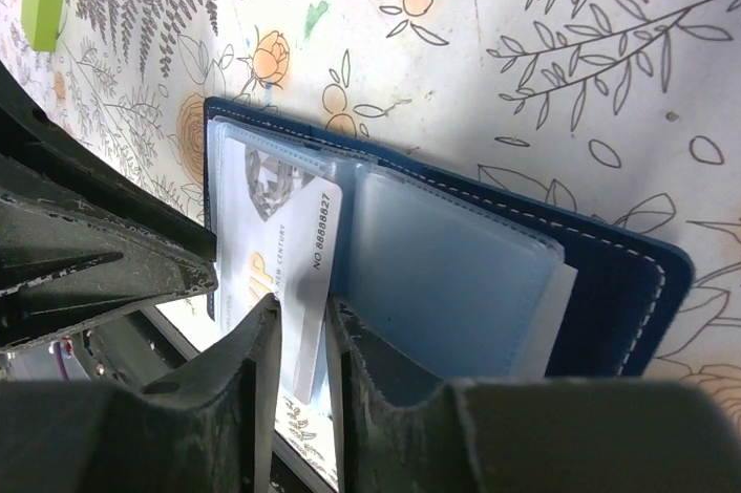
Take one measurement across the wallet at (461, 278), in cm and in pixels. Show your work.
True span ≈ 14.7 cm
Opposite edges: (204, 190), (657, 345)
Apparent span = √((657 - 204)² + (345 - 190)²) = 479 px
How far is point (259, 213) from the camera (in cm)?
15.6
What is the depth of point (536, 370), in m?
0.106
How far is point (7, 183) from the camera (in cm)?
13.0
